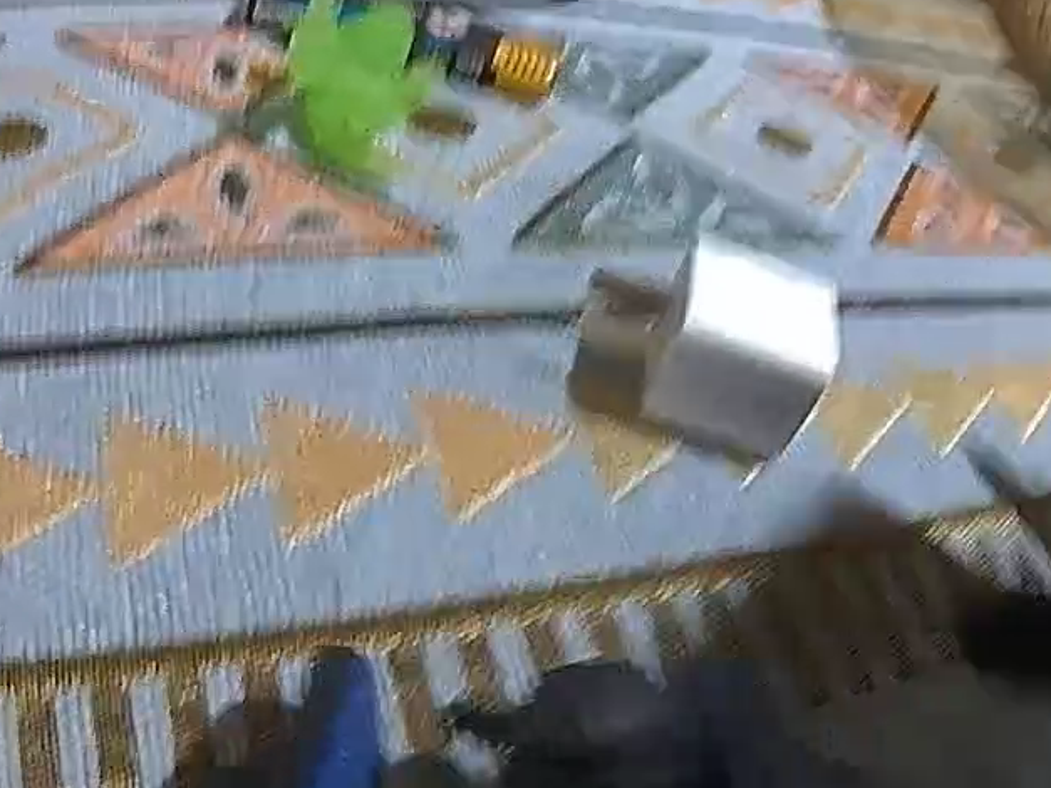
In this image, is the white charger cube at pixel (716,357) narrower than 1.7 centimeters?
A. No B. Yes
A. No
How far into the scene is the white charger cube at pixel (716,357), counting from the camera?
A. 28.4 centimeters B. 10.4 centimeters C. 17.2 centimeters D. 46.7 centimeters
C. 17.2 centimeters
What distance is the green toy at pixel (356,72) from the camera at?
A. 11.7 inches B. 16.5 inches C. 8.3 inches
C. 8.3 inches
